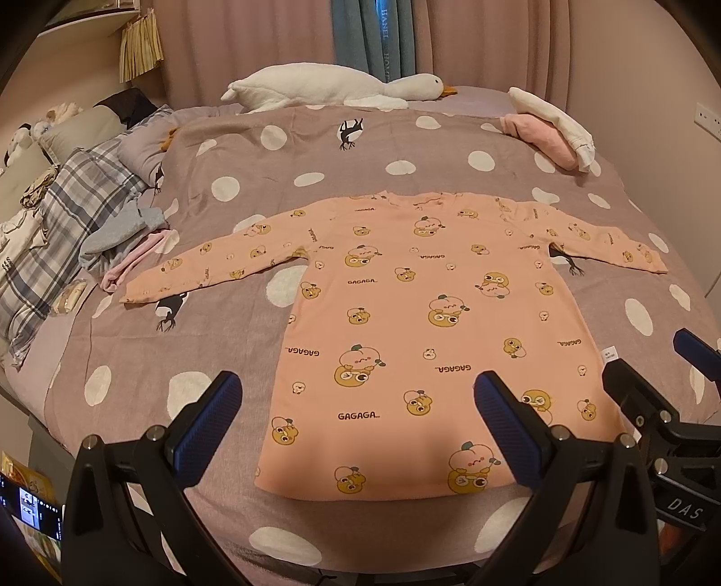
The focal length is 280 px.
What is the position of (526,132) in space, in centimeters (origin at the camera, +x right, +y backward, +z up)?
(41.7, -51.8, 40.6)

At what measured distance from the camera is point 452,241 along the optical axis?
37.6 centimetres

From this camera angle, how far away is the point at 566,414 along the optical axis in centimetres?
19.5

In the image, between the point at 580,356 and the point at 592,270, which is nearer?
the point at 580,356

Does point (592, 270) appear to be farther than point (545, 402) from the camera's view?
Yes

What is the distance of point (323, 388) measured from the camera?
24.6 cm

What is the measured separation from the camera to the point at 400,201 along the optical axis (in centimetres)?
45.2

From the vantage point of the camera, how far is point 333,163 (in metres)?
0.584

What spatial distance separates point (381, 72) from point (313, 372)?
138.9 centimetres

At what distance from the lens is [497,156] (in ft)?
1.812

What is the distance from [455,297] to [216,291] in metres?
0.316

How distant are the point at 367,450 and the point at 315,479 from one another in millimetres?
51

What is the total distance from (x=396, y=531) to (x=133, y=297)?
0.490 meters

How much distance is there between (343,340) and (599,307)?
343 mm

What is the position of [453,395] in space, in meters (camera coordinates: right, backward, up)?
(0.084, -0.230, -0.093)

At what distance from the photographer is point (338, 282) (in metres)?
0.338

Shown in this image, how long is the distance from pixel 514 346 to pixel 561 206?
1.235 feet

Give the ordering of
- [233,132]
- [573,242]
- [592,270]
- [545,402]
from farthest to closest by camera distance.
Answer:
[233,132] → [573,242] → [592,270] → [545,402]

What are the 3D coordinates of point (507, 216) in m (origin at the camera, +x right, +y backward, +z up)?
(0.247, -0.408, 0.129)

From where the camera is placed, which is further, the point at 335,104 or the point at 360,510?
the point at 335,104

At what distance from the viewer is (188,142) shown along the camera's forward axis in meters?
0.557

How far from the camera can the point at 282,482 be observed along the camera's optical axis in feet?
0.604

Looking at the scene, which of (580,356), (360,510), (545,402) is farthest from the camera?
(580,356)
